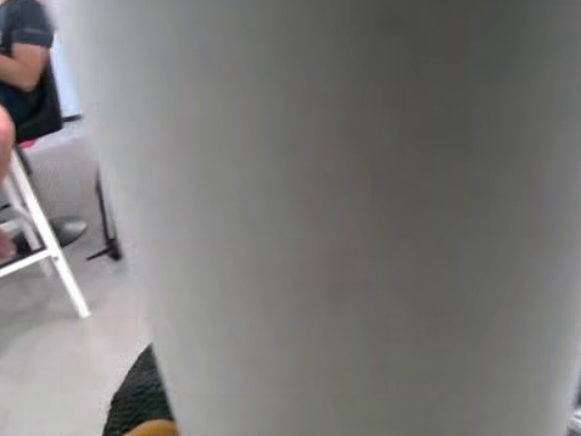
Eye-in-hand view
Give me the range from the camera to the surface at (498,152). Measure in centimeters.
The camera is 4.5 cm from the surface at (498,152).
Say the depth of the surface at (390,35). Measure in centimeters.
The camera is 3.9 cm from the surface at (390,35).
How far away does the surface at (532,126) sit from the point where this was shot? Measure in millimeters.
The camera is 43 mm from the surface at (532,126).
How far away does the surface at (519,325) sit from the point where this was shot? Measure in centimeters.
5.2 cm, roughly.
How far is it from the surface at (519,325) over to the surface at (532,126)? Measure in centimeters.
Somewhere around 2.2 cm.
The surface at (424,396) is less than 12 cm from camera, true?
yes
